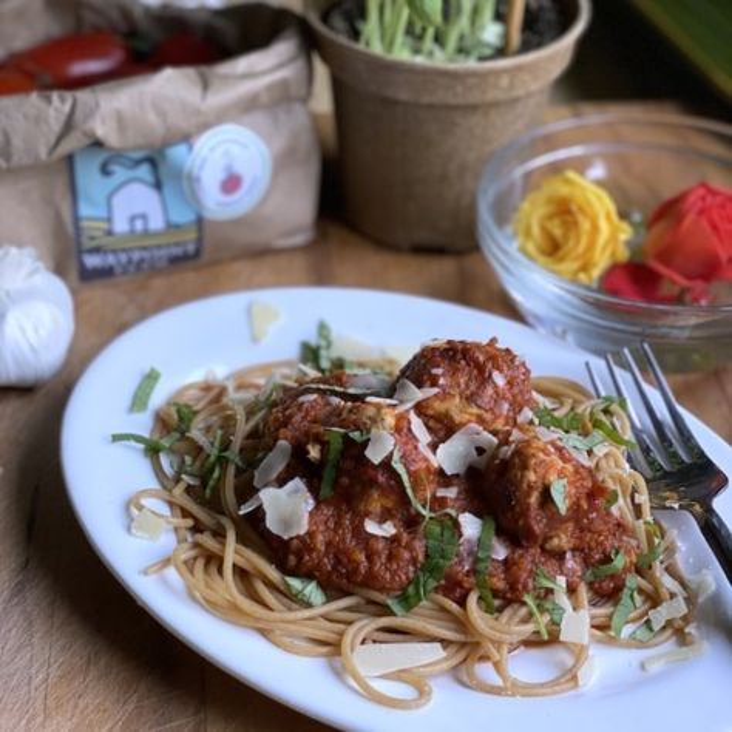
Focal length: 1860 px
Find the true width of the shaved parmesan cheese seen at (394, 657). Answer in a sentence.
I'd put it at 0.01m.
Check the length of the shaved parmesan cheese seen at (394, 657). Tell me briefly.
Around 0.03m long.
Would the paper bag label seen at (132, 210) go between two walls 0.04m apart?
No.
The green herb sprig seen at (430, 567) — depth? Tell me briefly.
Around 0.68m.
